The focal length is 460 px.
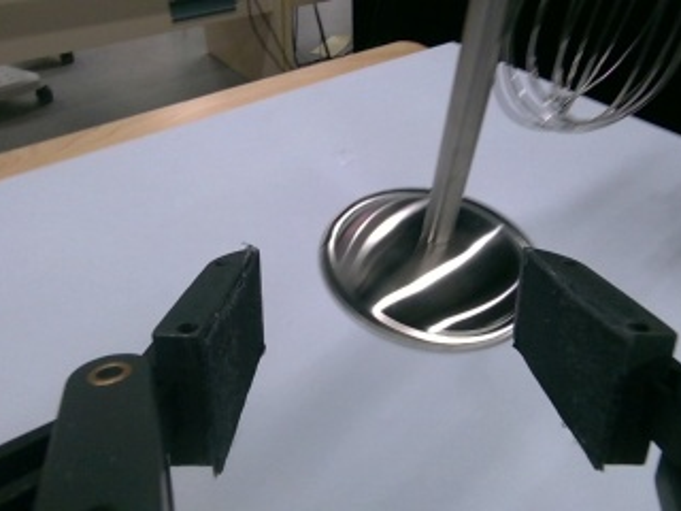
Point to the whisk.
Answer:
[588,64]

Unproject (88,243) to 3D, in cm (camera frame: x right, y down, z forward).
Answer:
(-16.8, -0.8, 30.8)

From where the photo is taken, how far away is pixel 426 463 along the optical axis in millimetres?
213

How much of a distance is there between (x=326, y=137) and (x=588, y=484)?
321 millimetres

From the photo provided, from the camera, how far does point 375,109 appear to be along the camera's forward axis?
456 millimetres

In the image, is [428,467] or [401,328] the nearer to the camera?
[428,467]

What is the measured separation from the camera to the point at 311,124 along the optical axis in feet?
1.416

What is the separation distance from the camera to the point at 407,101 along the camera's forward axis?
471mm

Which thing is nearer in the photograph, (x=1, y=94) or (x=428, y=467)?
(x=428, y=467)

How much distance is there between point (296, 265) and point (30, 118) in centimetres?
167.4

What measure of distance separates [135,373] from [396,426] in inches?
7.09

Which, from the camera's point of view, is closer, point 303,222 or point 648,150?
point 303,222

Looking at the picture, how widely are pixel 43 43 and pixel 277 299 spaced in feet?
4.170

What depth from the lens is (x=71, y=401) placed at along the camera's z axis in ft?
0.208

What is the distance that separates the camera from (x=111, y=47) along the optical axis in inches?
78.21

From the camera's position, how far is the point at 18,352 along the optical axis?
9.69 inches

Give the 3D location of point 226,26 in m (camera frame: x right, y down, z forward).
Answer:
(-0.431, -0.866, 1.743)

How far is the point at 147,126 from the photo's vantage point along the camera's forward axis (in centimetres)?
44.5
